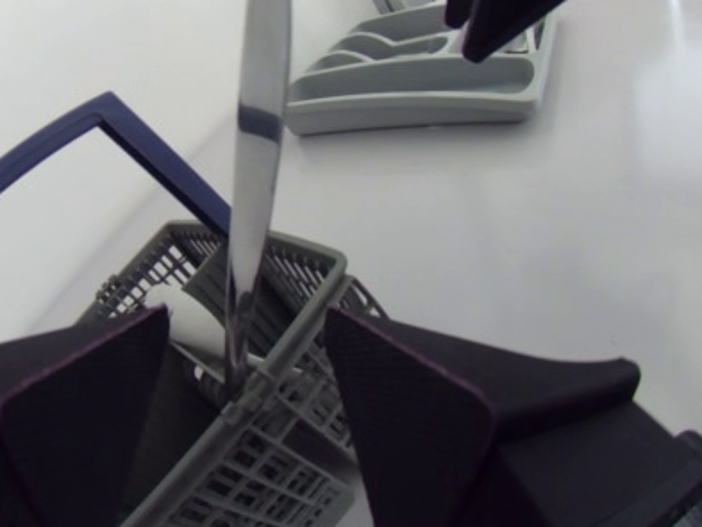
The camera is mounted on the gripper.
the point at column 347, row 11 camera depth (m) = 0.979
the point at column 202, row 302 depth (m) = 0.190
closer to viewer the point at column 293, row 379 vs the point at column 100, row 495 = point at column 100, row 495
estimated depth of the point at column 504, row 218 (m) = 0.278
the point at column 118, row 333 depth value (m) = 0.067
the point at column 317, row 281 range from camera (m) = 0.167
